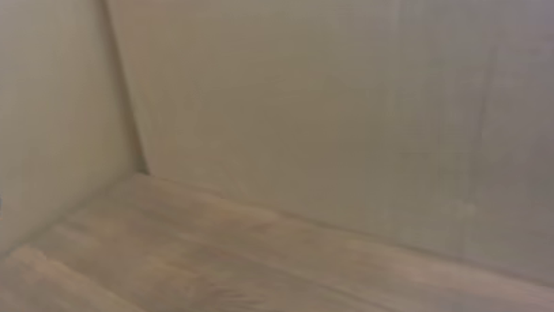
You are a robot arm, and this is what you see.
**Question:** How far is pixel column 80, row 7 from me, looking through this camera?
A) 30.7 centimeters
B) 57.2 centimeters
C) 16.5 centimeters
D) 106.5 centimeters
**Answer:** D)

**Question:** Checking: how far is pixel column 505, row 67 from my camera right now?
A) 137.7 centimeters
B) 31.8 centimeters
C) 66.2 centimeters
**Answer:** C)

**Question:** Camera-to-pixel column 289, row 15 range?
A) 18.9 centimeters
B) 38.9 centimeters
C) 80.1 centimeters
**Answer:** C)

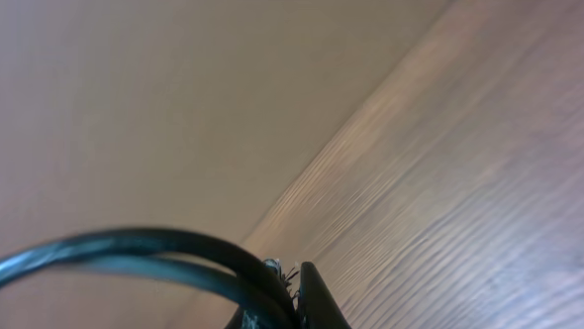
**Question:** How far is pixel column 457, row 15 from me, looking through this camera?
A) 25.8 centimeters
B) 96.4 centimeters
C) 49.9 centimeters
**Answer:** C)

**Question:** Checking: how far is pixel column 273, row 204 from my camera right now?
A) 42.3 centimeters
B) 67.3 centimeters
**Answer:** B)

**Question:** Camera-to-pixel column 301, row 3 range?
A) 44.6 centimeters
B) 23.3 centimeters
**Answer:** A)

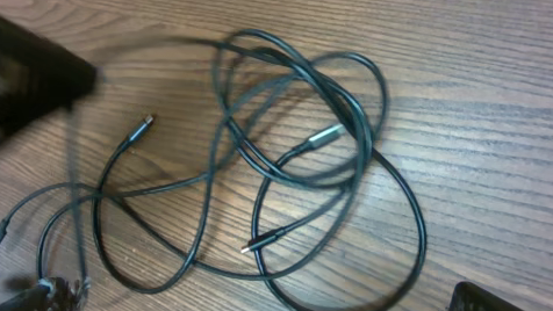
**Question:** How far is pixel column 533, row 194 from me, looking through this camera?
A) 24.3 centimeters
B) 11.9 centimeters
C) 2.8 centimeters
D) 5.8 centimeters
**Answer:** A)

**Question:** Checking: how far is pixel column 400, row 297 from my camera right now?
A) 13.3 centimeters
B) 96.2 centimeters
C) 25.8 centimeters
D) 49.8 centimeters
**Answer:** C)

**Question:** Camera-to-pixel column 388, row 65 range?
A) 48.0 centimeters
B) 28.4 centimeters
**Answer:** B)

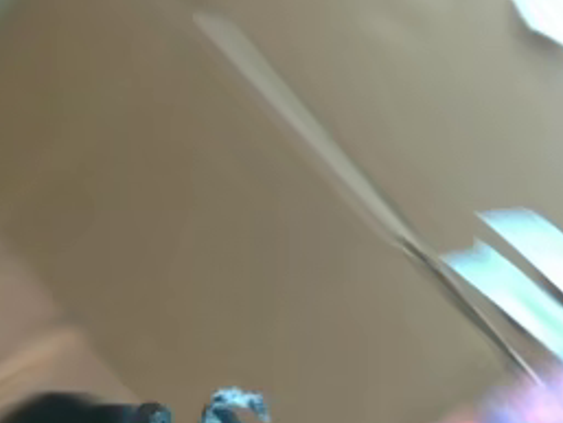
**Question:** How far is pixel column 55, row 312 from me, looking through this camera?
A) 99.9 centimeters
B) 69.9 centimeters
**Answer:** A)

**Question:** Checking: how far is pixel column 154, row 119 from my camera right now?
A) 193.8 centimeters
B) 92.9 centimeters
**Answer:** B)

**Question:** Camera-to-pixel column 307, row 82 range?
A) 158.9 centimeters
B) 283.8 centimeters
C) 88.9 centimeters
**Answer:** C)

